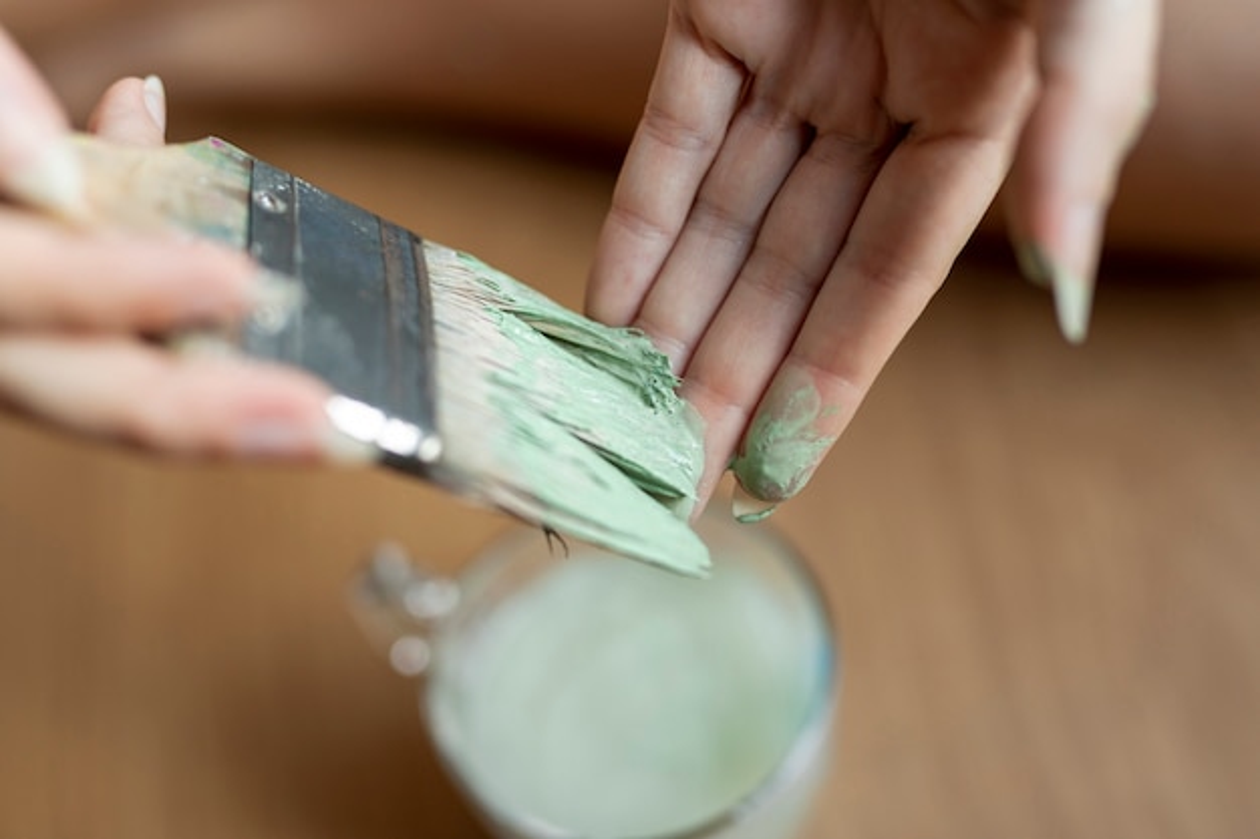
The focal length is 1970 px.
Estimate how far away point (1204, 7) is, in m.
0.441
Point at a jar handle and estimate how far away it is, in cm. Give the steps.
Pixel: (401, 608)
Edge pixels: (385, 544), (417, 677)
Size in pixels = sqrt((417 - 385)**2 + (677 - 544)**2) = 137 px
True size ~ 3.1 cm
Distance = focal length * true size / size in pixels = 1970 * 3.1 / 137 = 44.6 cm
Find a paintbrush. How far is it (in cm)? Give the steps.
Pixel: (429, 349)
Edge pixels: (79, 137), (707, 554)
Size in pixels = sqrt((707 - 79)**2 + (554 - 137)**2) = 754 px
True size ~ 12.0 cm
Distance = focal length * true size / size in pixels = 1970 * 12.0 / 754 = 31.4 cm
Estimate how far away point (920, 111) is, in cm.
35.6
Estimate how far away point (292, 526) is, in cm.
47.1
